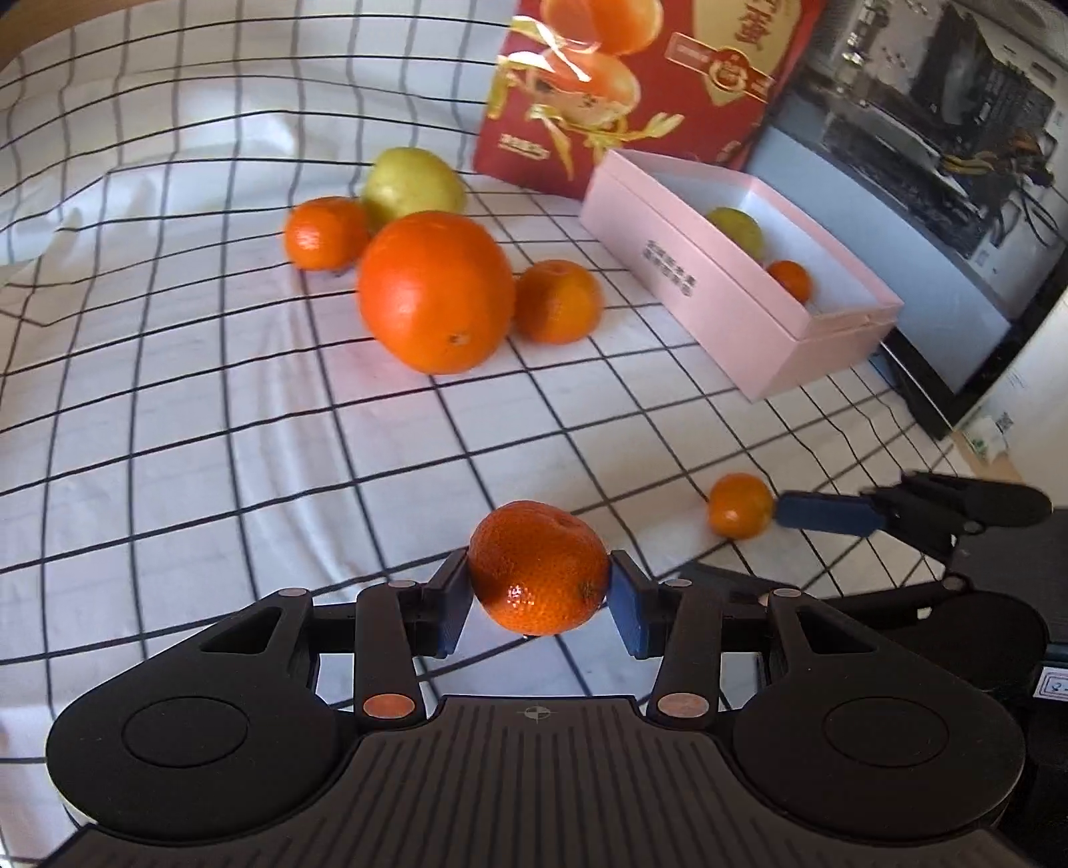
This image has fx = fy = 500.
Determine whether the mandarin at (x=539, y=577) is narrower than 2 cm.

No.

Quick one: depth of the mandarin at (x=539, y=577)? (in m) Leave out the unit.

0.124

